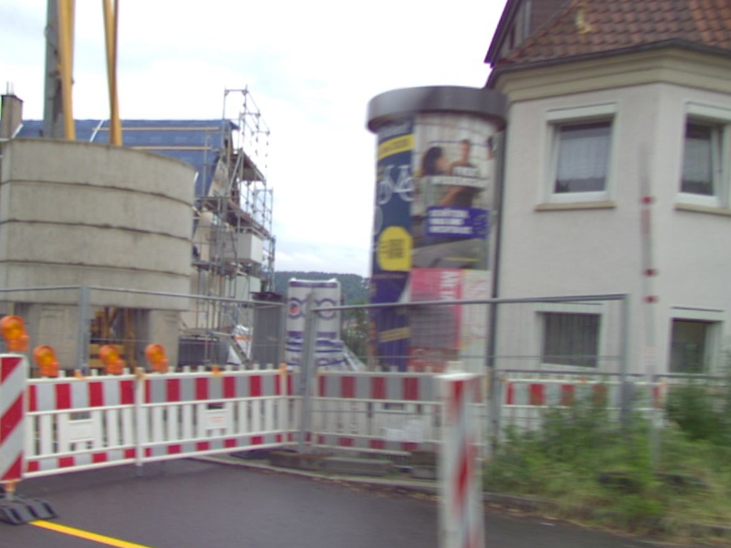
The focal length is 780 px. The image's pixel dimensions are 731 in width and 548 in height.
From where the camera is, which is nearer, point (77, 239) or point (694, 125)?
point (77, 239)

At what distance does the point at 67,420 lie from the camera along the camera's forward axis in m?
7.04

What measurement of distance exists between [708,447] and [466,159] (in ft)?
11.9

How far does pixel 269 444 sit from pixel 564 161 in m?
7.10

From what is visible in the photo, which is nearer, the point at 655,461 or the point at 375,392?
the point at 655,461

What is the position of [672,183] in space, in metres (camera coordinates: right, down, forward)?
(4.39, -1.26, 12.74)

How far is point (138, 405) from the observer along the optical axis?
778 centimetres

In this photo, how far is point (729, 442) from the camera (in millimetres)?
7603

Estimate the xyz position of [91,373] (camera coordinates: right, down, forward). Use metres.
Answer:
(-2.73, 0.96, 7.47)

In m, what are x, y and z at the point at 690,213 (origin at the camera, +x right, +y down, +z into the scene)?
(4.68, -0.84, 12.88)

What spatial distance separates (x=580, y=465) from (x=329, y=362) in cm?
909

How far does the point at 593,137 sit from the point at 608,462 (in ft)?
22.2

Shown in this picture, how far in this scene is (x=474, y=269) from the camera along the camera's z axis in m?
9.08

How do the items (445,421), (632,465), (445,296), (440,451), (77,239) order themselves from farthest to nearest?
(445,296), (77,239), (440,451), (632,465), (445,421)

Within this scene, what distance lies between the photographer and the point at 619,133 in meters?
12.9

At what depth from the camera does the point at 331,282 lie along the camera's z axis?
17832 millimetres

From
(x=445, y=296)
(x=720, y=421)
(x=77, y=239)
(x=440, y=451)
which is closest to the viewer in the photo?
(x=720, y=421)

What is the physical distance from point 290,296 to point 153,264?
5419mm

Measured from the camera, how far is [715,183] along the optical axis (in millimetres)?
13426

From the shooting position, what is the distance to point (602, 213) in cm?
1289

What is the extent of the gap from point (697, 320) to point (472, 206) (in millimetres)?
5630

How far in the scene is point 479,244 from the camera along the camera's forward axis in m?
9.13

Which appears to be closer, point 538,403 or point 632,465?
point 632,465
